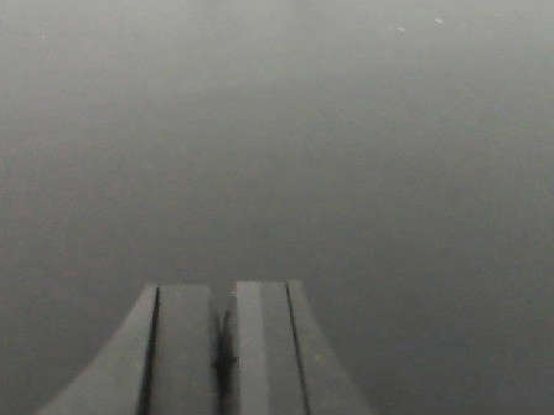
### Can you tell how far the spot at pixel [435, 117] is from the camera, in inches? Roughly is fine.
17

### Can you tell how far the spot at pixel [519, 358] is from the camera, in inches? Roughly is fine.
11

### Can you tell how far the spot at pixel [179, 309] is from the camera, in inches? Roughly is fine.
4

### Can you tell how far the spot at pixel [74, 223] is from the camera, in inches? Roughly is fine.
13

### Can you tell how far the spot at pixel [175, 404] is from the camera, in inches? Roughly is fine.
3

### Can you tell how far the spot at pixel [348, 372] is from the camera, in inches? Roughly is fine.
11

